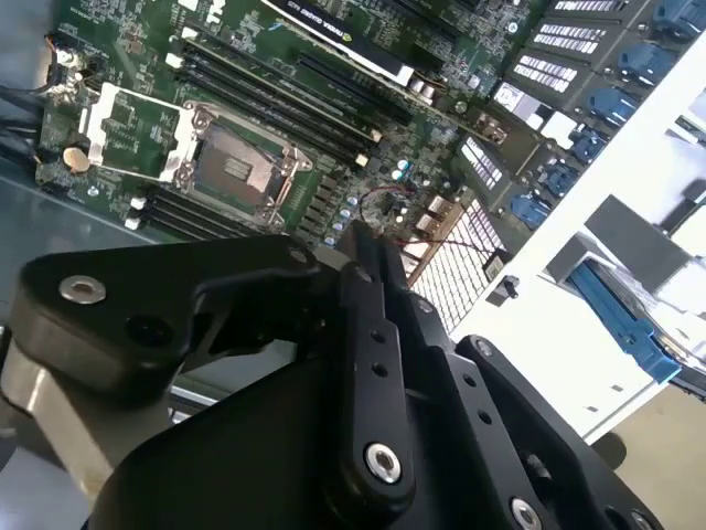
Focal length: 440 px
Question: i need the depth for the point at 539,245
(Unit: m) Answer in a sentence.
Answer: Measured from the camera, the point at 539,245 is 0.208 m away.

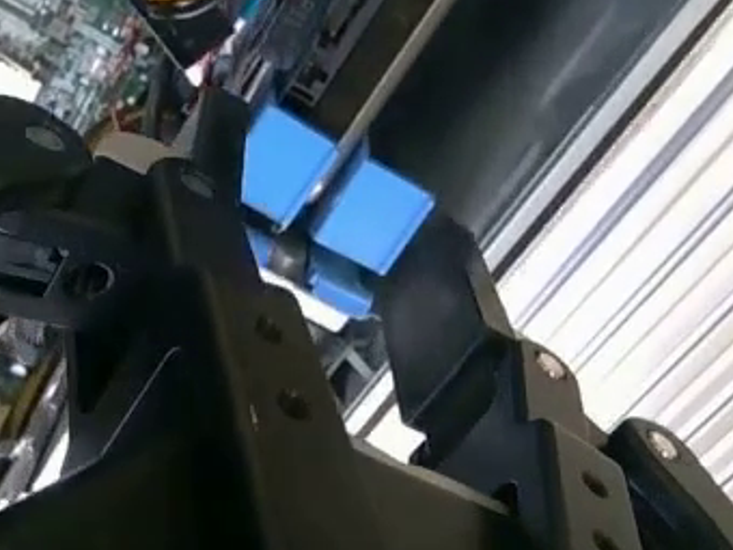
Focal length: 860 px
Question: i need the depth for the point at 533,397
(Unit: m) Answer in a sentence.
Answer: Measured from the camera, the point at 533,397 is 0.112 m away.

